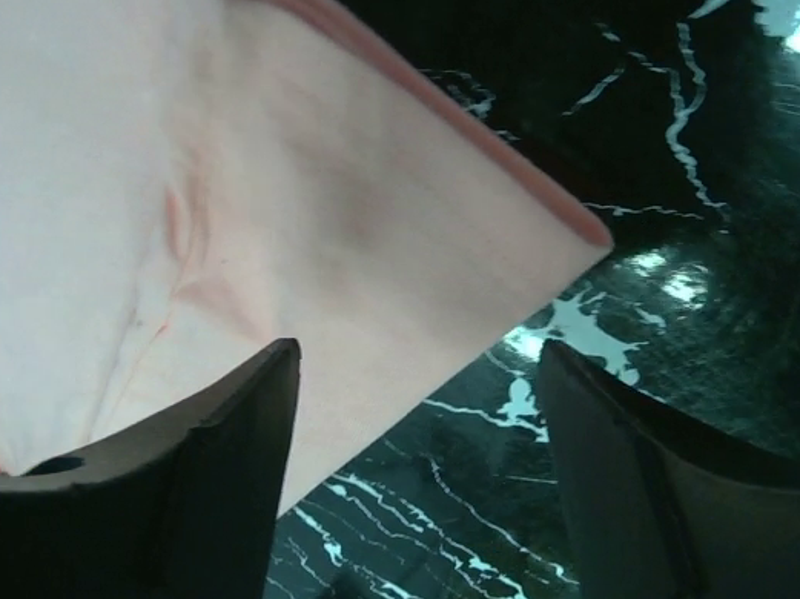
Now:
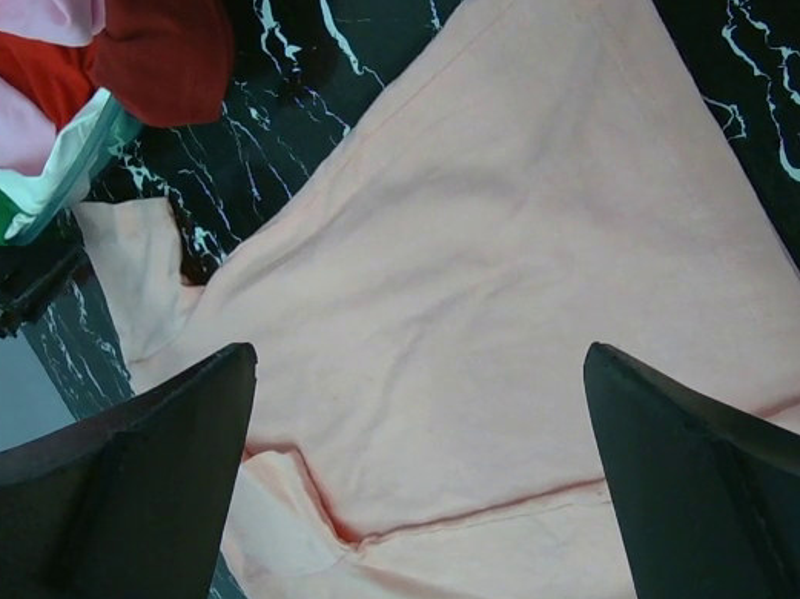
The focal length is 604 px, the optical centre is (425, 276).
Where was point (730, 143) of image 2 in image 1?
out of view
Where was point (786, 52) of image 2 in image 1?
out of view
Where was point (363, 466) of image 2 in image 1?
hidden
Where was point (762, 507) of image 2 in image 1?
on the gripper
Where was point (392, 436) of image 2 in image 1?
hidden
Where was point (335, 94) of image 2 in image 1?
out of view
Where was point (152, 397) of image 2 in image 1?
on the gripper
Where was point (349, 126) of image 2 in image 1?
out of view
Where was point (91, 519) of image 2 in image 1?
on the gripper
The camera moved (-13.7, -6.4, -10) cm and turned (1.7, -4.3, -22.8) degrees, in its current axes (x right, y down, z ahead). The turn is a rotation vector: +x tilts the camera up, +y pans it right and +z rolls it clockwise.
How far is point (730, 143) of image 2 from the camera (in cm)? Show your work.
Match in image 1: out of view, so can't triangulate
Depth ≈ 23.6 cm
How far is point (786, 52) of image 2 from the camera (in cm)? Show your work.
Match in image 1: out of view, so can't triangulate
Depth ≈ 21.5 cm
